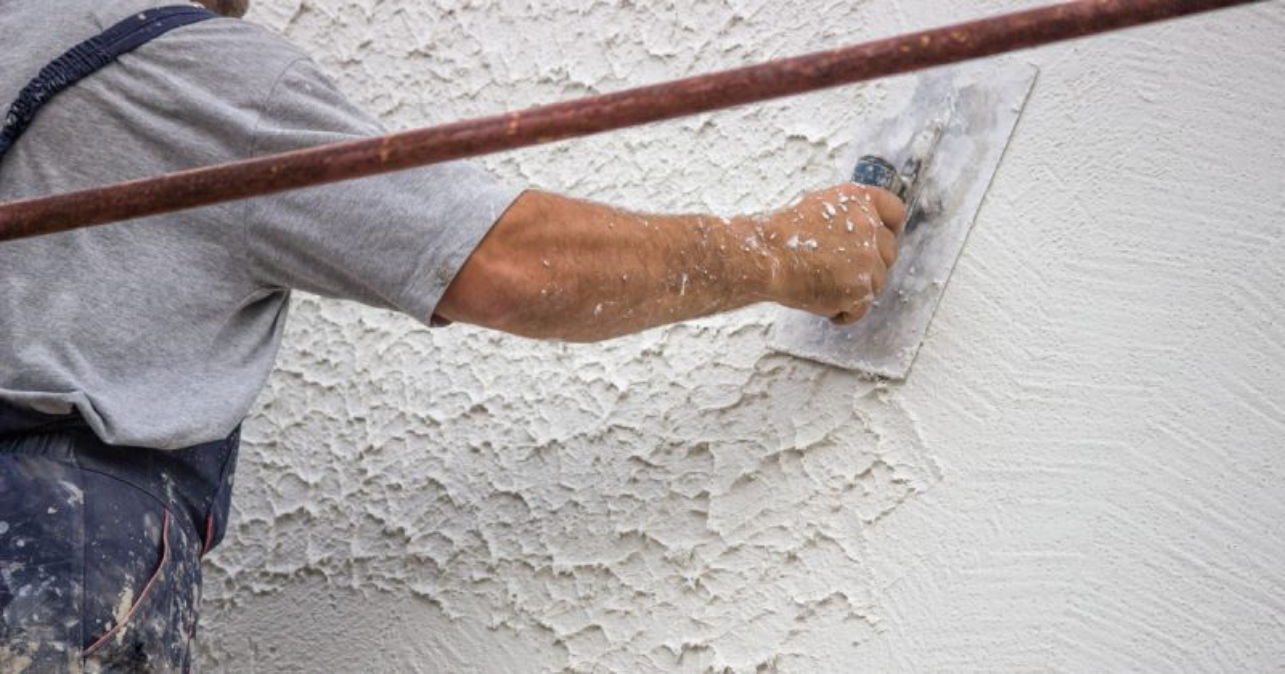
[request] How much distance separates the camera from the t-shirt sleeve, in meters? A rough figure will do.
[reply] Approx. 1.5 metres.
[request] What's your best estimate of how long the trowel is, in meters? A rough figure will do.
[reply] Approx. 0.3 metres.
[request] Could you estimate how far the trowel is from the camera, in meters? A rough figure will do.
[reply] Approx. 1.7 metres.
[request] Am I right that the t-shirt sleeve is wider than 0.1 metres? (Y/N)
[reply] Y.
